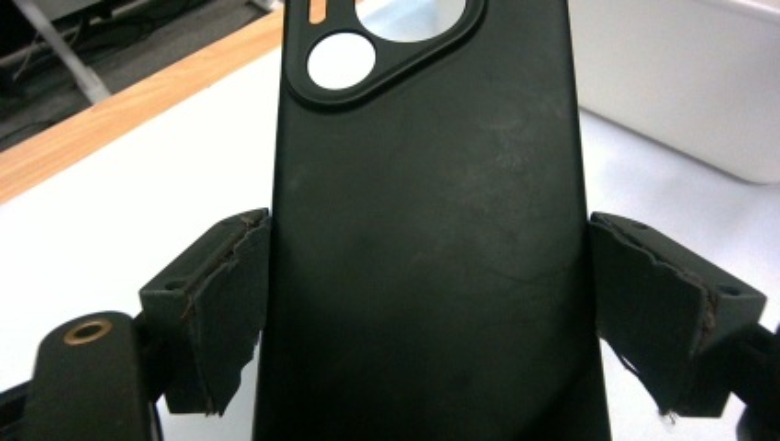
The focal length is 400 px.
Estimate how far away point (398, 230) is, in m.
0.09
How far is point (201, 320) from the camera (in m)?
0.06
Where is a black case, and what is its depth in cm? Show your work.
Location: (431, 342)
Opposite edges: (274, 218), (585, 220)
Size in the image = √((585 − 274)² + (220 − 218)²) = 311 px
Actual size ≈ 6.8 cm
Distance = focal length × actual size ÷ size in the image = 400 × 6.8 ÷ 311 = 8.7 cm
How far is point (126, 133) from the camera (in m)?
0.34
